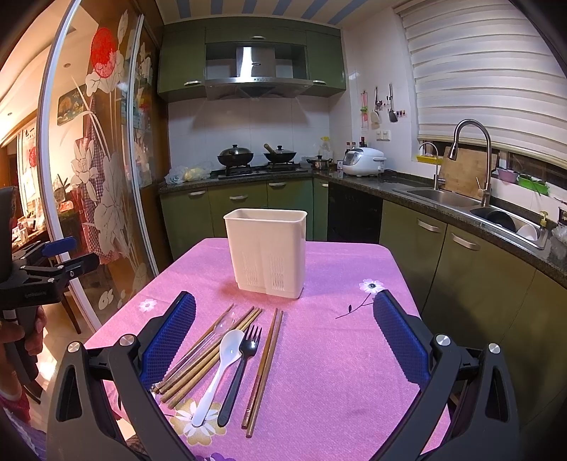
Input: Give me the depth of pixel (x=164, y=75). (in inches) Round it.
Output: The depth is 50 in.
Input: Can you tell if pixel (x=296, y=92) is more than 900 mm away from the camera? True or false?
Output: True
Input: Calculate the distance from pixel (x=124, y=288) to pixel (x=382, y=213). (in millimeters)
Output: roughly 1316 mm
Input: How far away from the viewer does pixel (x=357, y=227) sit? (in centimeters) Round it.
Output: I'd say 126 cm.
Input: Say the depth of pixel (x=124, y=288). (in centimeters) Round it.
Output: Its depth is about 82 cm.
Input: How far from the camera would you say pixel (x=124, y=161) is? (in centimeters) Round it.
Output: Close to 93 cm.
